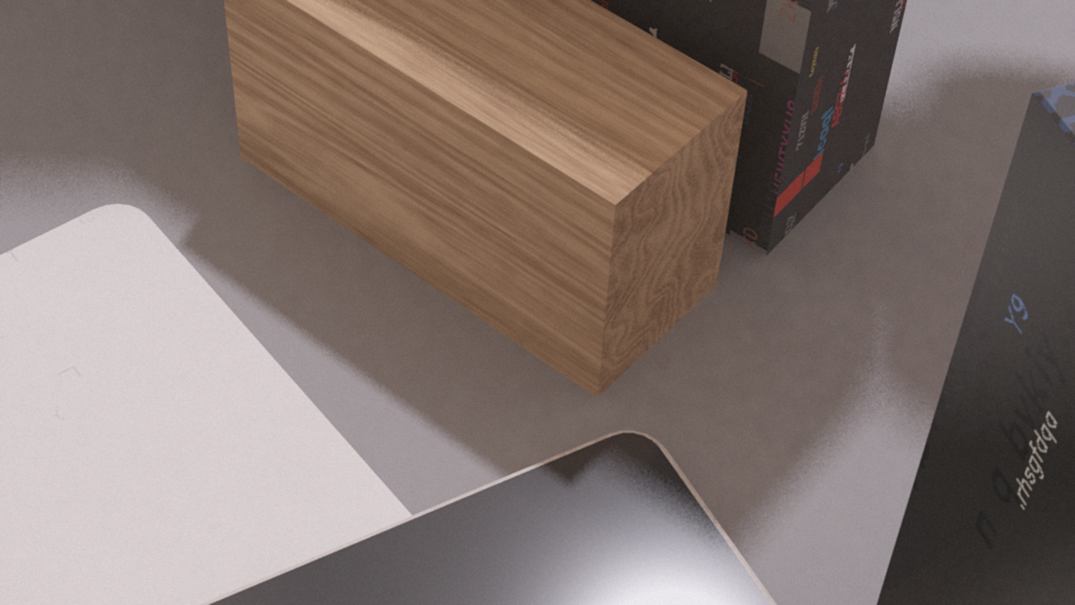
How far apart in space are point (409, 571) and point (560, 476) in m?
0.047

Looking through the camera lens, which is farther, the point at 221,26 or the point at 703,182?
the point at 221,26

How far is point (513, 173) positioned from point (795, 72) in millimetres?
79

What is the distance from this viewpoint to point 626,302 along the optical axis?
1.691 feet

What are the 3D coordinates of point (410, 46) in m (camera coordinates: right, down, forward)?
(-0.032, -0.065, 0.511)

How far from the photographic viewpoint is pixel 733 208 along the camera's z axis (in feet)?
1.854

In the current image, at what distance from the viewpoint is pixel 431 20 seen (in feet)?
1.700

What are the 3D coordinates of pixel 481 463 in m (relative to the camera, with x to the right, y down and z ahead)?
(-0.015, 0.042, 0.519)

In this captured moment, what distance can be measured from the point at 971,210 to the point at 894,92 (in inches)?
2.04

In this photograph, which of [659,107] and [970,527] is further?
[659,107]

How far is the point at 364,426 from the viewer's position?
1.724 feet

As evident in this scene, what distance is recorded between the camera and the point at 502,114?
1.629 feet

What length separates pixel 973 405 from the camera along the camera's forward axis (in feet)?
1.197

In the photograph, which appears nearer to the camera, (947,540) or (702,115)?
(947,540)

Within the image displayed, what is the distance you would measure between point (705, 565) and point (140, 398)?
155 millimetres

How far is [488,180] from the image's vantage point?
50.8cm

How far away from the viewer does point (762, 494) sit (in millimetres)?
516

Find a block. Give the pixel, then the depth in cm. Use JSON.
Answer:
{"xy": [502, 157], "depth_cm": 49.8}
